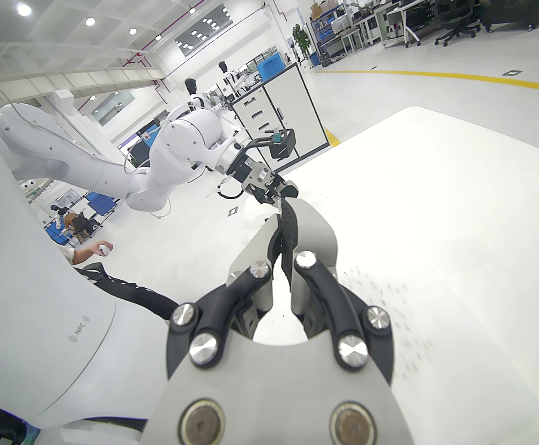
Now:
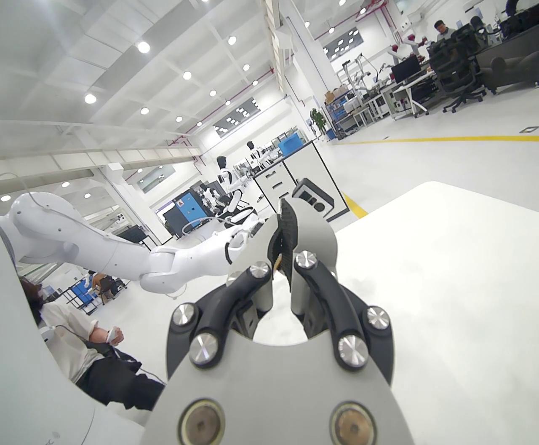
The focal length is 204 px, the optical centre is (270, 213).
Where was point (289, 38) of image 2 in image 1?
out of view
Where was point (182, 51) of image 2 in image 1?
out of view
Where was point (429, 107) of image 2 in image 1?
[422, 36]
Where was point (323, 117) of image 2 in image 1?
[307, 36]
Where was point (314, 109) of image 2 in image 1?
[297, 26]
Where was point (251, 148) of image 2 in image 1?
[223, 70]
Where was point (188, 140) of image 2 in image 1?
[145, 58]
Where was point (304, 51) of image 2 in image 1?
out of view
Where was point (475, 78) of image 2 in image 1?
[473, 10]
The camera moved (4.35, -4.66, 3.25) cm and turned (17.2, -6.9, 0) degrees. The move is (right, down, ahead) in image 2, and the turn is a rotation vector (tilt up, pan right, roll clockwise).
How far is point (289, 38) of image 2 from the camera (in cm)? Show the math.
Same point in image 1: out of view, so can't triangulate
Depth by eye ≈ 478.4 cm
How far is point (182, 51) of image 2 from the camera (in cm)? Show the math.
Same point in image 1: out of view, so can't triangulate
Depth by eye ≈ 411.9 cm
